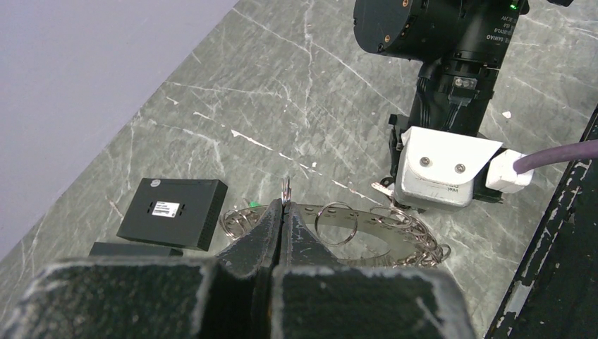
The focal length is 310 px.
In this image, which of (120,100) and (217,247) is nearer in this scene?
(217,247)

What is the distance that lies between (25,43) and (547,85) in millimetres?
760

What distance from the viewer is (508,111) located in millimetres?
363

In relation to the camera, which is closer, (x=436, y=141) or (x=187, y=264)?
(x=187, y=264)

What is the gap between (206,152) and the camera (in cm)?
51.6

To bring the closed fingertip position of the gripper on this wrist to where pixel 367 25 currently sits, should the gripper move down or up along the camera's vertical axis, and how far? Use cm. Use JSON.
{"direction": "up", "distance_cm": 11.6}

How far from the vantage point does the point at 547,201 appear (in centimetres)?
30.4

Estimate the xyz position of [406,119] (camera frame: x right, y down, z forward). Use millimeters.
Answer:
(100, -49, 282)

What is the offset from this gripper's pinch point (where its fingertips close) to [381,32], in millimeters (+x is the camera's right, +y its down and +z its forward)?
(59, -106, 43)

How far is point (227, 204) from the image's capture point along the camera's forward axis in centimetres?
44.6

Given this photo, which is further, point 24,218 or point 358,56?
point 24,218

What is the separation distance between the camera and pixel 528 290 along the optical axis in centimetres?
27.5

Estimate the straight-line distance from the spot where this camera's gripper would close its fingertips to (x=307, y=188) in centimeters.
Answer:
26.2

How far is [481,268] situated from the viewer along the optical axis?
0.976 ft

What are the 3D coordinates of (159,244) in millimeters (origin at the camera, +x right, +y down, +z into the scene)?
(-199, 104, 435)

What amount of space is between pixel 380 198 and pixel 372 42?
210 millimetres

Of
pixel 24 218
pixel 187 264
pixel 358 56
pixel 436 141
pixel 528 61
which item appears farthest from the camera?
pixel 24 218

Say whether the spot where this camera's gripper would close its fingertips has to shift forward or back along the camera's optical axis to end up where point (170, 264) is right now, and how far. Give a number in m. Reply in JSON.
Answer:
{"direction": "back", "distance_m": 0.115}

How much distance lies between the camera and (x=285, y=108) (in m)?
0.50

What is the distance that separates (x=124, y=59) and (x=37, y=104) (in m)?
0.17

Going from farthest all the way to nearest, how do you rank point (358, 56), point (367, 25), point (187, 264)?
point (358, 56) > point (367, 25) > point (187, 264)

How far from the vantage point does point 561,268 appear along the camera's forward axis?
0.898ft

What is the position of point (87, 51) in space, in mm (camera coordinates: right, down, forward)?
(-389, -220, 554)

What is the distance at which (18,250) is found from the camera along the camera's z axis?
1.876 ft

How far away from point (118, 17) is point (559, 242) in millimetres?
743

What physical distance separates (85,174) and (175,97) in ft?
0.78

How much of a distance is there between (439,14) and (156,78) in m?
0.64
